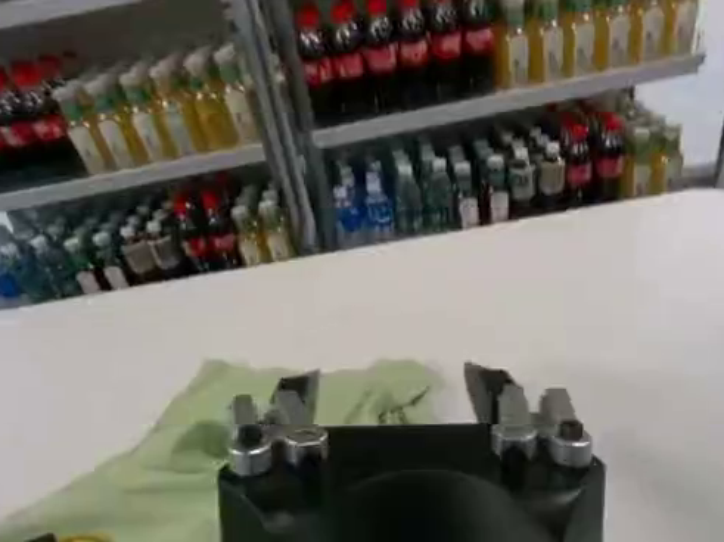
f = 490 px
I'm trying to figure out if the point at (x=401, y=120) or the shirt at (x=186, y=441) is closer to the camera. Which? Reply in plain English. Between the shirt at (x=186, y=441) and the point at (x=401, y=120), the nearer to the camera turns out to be the shirt at (x=186, y=441).
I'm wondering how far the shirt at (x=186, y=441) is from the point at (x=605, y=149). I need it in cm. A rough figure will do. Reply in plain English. The 3D distance between the point at (x=605, y=149) and the shirt at (x=186, y=441) comes to 116 centimeters.
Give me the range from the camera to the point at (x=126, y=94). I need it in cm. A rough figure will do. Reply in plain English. Looking through the camera, the point at (x=126, y=94) is about 113 centimeters away.
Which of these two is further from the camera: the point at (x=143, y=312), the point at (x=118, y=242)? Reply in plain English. Of the point at (x=143, y=312) and the point at (x=118, y=242), the more distant from the viewpoint is the point at (x=118, y=242).
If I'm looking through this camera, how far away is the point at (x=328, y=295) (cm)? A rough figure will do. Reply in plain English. The point at (x=328, y=295) lies at roughly 41 centimeters from the camera.
